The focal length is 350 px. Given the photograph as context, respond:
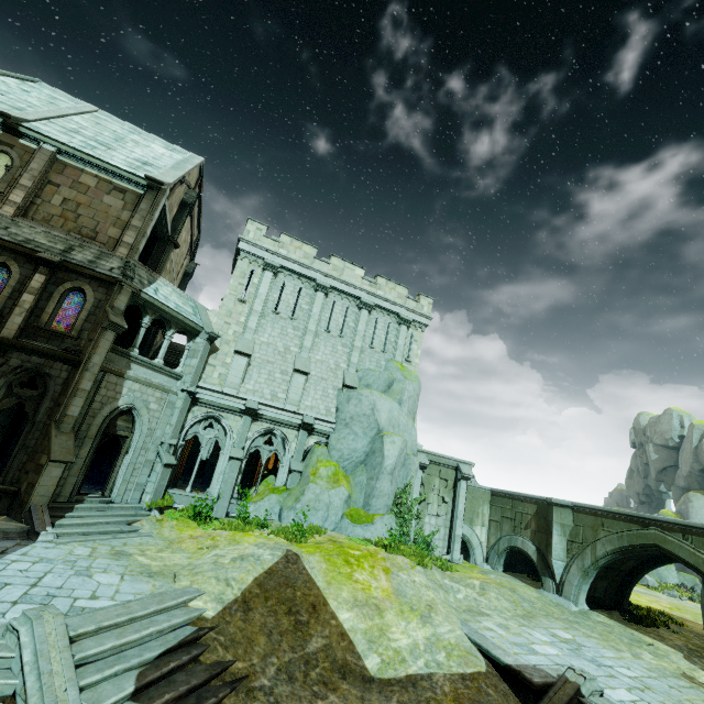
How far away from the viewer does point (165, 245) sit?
67.7 ft

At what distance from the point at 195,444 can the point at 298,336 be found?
17.6m

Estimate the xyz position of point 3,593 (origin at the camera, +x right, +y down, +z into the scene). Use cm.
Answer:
(-751, 521, 759)

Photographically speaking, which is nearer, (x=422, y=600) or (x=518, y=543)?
(x=422, y=600)

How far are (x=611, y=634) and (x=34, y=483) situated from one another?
74.8 ft

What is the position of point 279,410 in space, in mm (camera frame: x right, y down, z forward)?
(-3956, 3231, 19328)

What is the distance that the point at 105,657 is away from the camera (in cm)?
673

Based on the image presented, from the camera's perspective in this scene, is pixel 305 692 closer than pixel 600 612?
Yes

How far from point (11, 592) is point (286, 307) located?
644 inches

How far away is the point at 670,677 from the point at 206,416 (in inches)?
803

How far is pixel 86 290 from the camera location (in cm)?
1413

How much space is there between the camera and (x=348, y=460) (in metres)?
19.5

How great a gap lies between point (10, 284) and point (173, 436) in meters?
8.62

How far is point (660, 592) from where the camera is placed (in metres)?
28.5

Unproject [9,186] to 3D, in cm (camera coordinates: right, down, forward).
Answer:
(-1443, -697, 1483)

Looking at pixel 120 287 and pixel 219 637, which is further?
pixel 120 287

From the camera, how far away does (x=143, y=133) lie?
847 inches

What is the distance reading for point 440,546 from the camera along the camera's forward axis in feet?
70.8

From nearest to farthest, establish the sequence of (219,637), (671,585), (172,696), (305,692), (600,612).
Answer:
(172,696) → (305,692) → (219,637) → (600,612) → (671,585)

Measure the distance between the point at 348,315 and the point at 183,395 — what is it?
35.9 feet

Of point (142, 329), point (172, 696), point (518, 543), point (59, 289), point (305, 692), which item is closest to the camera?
point (172, 696)

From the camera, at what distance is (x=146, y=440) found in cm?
1605

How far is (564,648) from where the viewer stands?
1185 cm
